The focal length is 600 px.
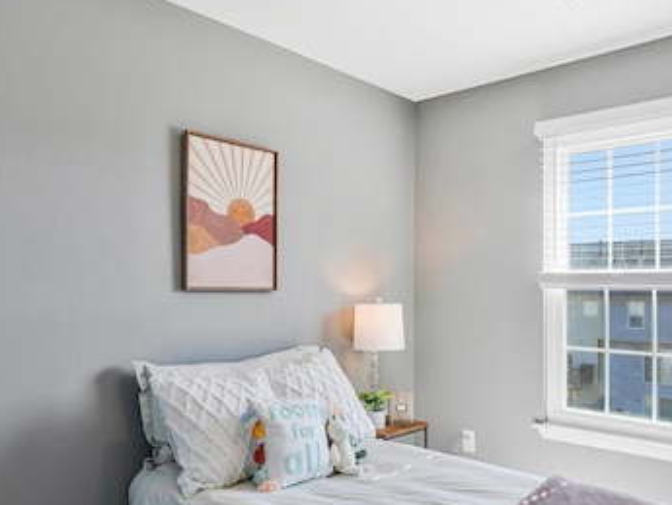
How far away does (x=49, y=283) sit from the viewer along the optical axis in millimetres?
2455

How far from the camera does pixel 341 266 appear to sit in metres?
3.46

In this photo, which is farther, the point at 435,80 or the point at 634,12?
the point at 435,80

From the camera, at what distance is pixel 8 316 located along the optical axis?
236 centimetres

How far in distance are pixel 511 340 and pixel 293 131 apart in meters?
1.65

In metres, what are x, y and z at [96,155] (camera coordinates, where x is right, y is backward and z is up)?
(-0.93, -2.62, 0.37)

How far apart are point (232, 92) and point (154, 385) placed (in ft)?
4.67

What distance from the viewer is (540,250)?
127 inches

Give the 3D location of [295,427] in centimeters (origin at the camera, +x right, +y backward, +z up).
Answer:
(-15, -228, -67)

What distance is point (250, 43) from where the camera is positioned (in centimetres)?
312

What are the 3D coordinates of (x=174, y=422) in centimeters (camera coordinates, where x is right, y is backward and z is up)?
(-59, -232, -64)

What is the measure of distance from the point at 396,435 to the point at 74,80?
2.16 m

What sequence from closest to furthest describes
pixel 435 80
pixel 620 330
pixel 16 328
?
1. pixel 16 328
2. pixel 620 330
3. pixel 435 80

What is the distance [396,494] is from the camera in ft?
6.74

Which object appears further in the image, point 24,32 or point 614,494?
point 24,32

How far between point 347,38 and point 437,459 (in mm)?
2034

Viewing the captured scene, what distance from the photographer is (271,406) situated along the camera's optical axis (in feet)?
7.69

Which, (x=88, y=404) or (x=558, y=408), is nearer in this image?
(x=88, y=404)

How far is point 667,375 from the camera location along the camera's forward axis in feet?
8.81

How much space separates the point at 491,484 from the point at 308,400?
0.83 m

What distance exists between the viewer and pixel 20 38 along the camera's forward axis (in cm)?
247

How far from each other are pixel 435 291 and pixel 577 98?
1.39 m

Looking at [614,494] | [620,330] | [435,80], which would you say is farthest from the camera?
[435,80]
